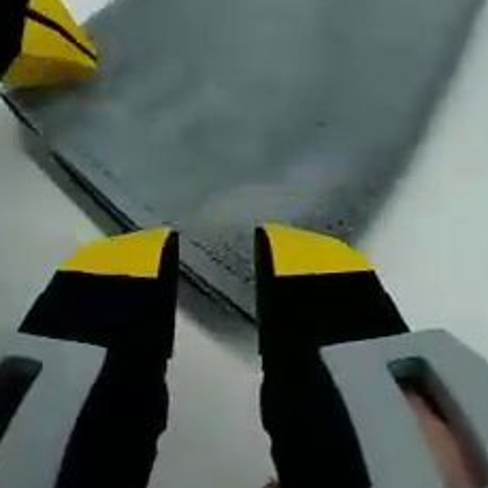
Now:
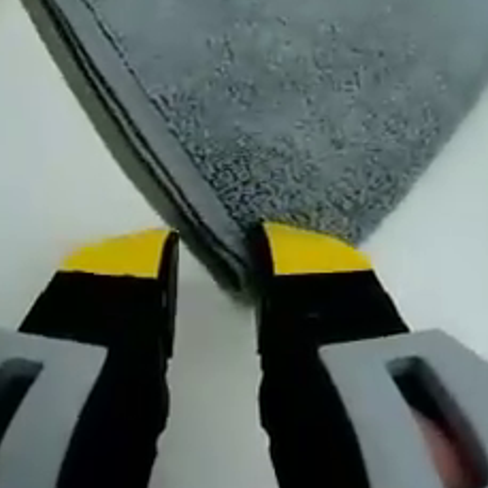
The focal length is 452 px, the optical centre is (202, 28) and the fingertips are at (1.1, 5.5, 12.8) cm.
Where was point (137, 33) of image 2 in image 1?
[132, 171]
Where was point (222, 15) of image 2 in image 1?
[197, 141]
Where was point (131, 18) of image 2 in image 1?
[125, 161]
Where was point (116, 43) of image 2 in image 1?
[122, 185]
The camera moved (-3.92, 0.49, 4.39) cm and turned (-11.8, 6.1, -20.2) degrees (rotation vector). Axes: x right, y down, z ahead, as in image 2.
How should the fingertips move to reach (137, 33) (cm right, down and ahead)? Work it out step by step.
Match in image 1: (132, 171)
Lens distortion: small
With the camera's turn undone = (132, 171) rotated by (11.8, -6.1, 20.2) degrees = (57, 37)
Parallax in x = 57 - 137 = -80 px
Pixels from centre = 57 - 202 = -145 px
Depth = (focal length * move right - pixels from centre * move ahead) / parallax = (452 * (-3.92) - (-145) * 4.39) / (-80) = (-1771.84 - (-636.55)) / (-80) = -1135.29 / (-80) = 14.2 cm
Right of the camera = (x - centre x) * depth / focal length = (137 - 202) * 14.2 / 452 = -2.0 cm
Down from the camera = (y - centre y) * depth / focal length = (33 - 28) * 14.2 / 452 = 0.2 cm
Offset = (right, down, depth) - fingertips = (-2.0, 0.2, 14.2) - (1.1, 5.5, 12.8) = (-3.1, -5.3, 1.4) cm
Between the fingers? no
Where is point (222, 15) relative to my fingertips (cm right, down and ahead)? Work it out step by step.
Match in image 1: (197, 141)
Lens distortion: small
With the camera's turn undone = (197, 141) rotated by (11.8, -6.1, 20.2) degrees = (128, 31)
Parallax in x = 128 - 222 = -94 px
Pixels from centre = 128 - 202 = -74 px
Depth = (focal length * move right - pixels from centre * move ahead) / parallax = (452 * (-3.92) - (-74) * 4.39) / (-94) = (-1771.84 - (-324.86)) / (-94) = -1446.98 / (-94) = 15.4 cm
Right of the camera = (x - centre x) * depth / focal length = (222 - 202) * 15.4 / 452 = 0.7 cm
Down from the camera = (y - centre y) * depth / focal length = (15 - 28) * 15.4 / 452 = -0.4 cm
Offset = (right, down, depth) - fingertips = (0.7, -0.4, 15.4) - (1.1, 5.5, 12.8) = (-0.4, -5.9, 2.6) cm
Between the fingers? no
